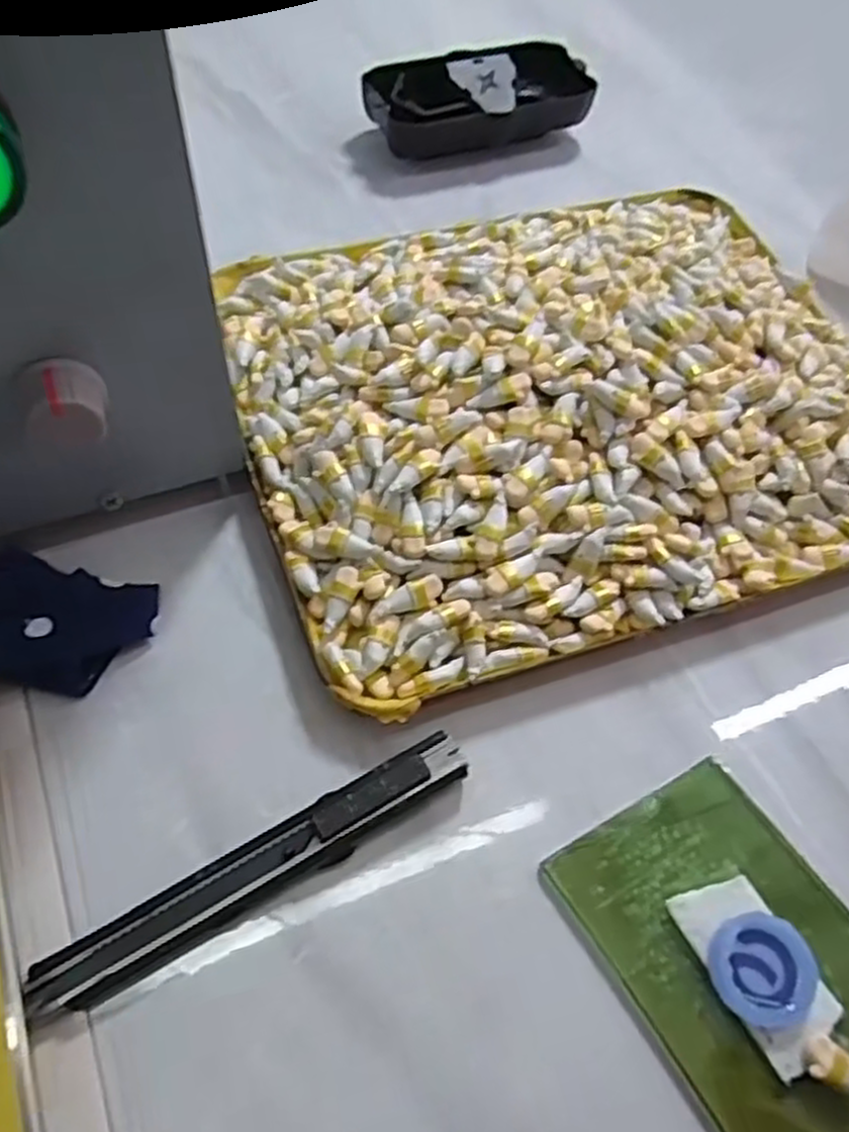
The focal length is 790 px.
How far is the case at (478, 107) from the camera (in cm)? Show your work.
Edges: (369, 118), (595, 80)
Physical size across the line of sight ≈ 11.2 cm
Size in the image = √((595 − 369)² + (118 − 80)²) = 229 px
Distance from the camera = focal length × physical size / size in the image = 790 × 11.2 / 229 = 38.6 cm
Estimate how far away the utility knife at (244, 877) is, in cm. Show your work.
Edges: (25, 1008), (463, 755)
Physical size across the line of sight ≈ 13.7 cm
Size in the image = √((463 − 25)² + (1008 − 755)²) = 506 px
Distance from the camera = focal length × physical size / size in the image = 790 × 13.7 / 506 = 21.4 cm
